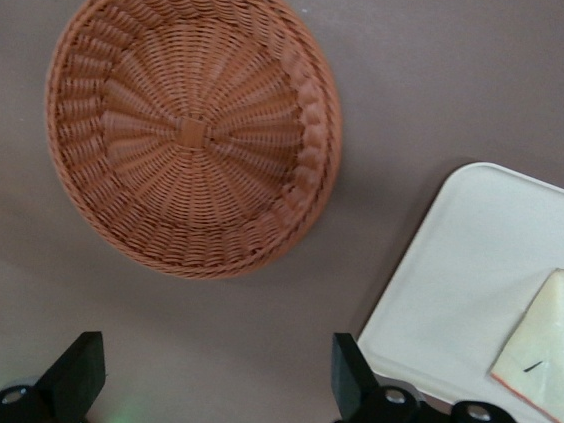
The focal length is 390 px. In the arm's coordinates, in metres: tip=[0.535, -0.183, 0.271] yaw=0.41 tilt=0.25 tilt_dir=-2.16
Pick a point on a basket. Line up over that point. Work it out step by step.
Basket: at (194, 108)
Going straight down, the gripper lands at: (286, 196)
Gap right in the picture ≈ -0.096 m
Gap up in the picture ≈ 0.085 m
Picture right, in the arm's axes = (cos(yaw), sin(yaw)) = (cos(0.41), sin(0.41)) = (0.917, 0.399)
Picture up, in the arm's axes = (-sin(yaw), cos(yaw)) = (-0.399, 0.917)
Move = gap right · picture right + gap up · picture up = -0.096 · (0.917, 0.399) + 0.085 · (-0.399, 0.917) = (-0.122, 0.040) m
Target = tip + move = (0.535, -0.183) + (-0.122, 0.040) = (0.413, -0.143) m
Length of the move = √((-0.122)² + 0.040²) = 0.128 m
Lined up before the move (within 0.02 m)? 0.128 ≥ 0.02, so no
